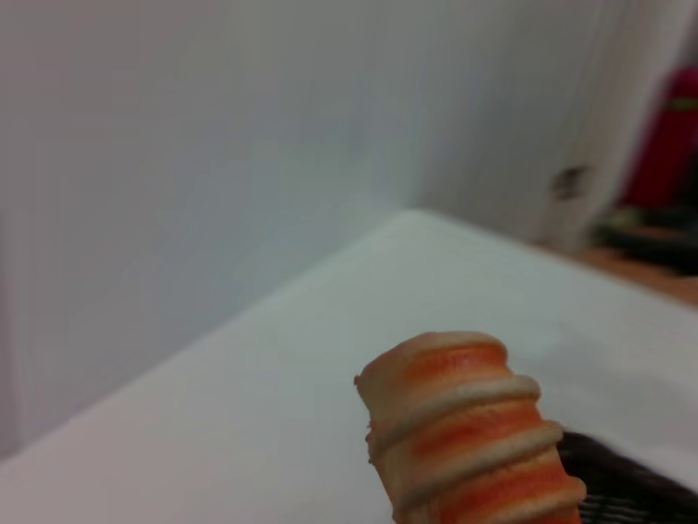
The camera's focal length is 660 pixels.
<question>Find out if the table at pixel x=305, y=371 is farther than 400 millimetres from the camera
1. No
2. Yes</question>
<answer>2</answer>
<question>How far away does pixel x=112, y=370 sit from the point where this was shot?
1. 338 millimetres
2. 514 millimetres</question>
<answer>2</answer>
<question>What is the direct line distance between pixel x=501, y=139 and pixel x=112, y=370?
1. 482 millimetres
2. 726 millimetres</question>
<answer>2</answer>
